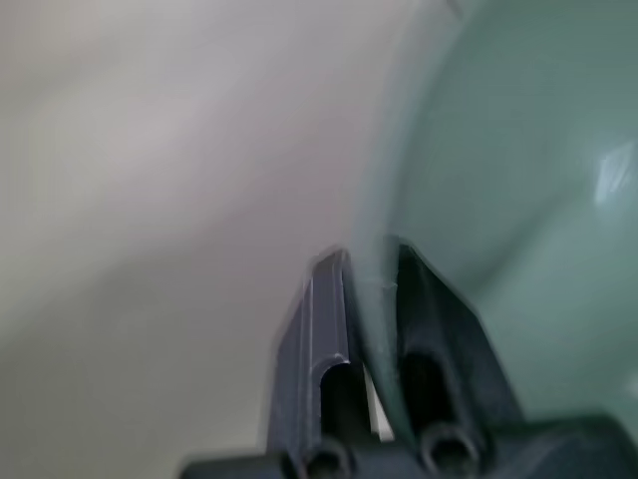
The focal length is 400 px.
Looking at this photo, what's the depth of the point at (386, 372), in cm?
6.3 cm or so.
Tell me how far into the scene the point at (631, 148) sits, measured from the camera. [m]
The point at (631, 148) sits about 0.105 m away.
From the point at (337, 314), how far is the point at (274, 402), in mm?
17 mm or so.
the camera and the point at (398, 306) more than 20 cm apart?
no
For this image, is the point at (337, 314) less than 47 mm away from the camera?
no
